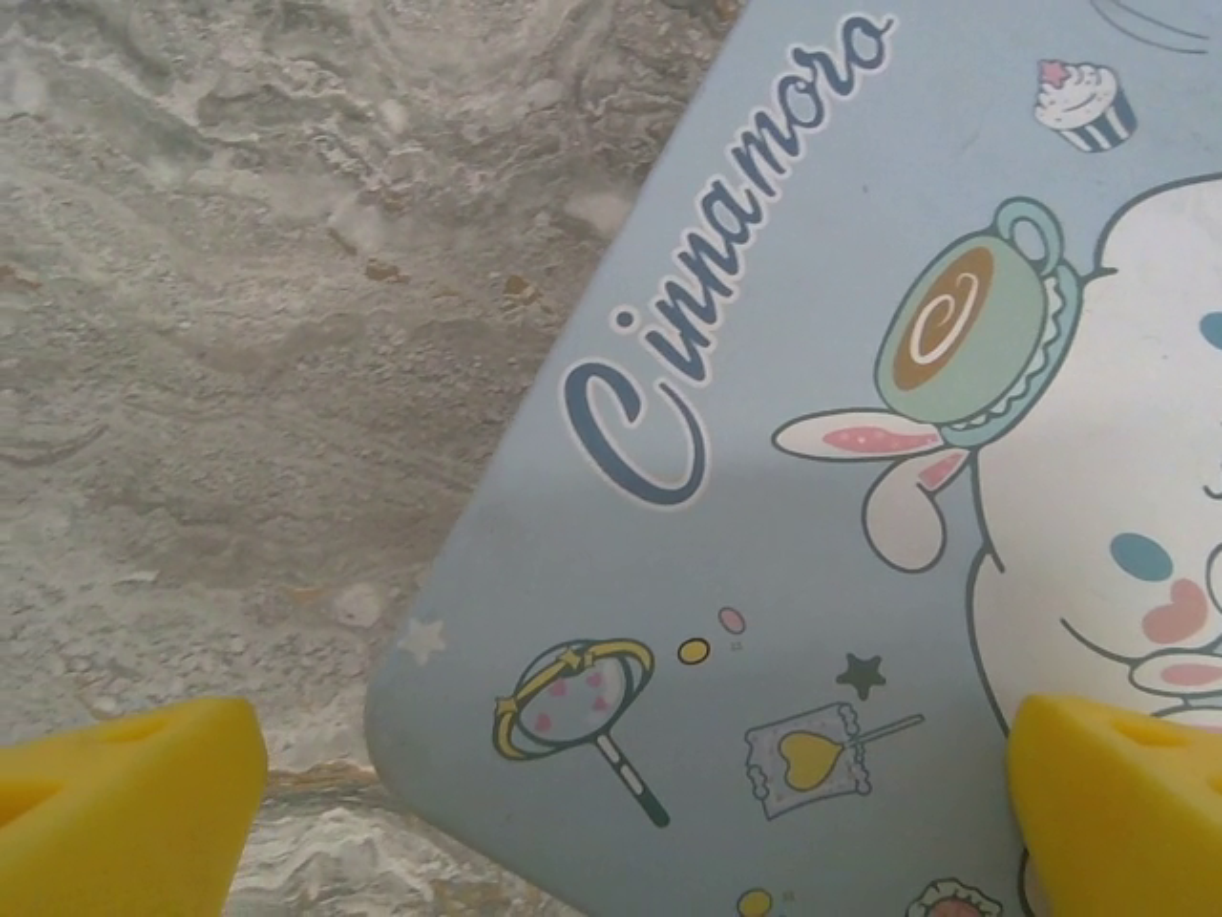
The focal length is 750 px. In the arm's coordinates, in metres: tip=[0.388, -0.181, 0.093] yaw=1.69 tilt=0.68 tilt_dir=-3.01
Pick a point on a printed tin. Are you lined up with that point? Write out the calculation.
Printed tin: pixel (821, 497)
Going straight down, the gripper lands at: (632, 733)
Error right in the image ≈ 0.027 m
Error up in the image ≈ 0.032 m
Image right, in the arm's axes = (cos(yaw), sin(yaw)) = (cos(1.69), sin(1.69)) = (-0.119, 0.993)
Image up, in the arm's axes = (-sin(yaw), cos(yaw)) = (-0.993, -0.119)
Move = error right × image right + error up × image up = 0.027 × (-0.119, 0.993) + 0.032 × (-0.993, -0.119) = (-0.035, 0.023) m
New position = tip + move = (0.388, -0.181) + (-0.035, 0.023) = (0.353, -0.158) m
Distance to move = √((-0.035)² + 0.023²) = 0.042 m
Lined up (within 0.02 m)? 0.042 ≥ 0.02, so no
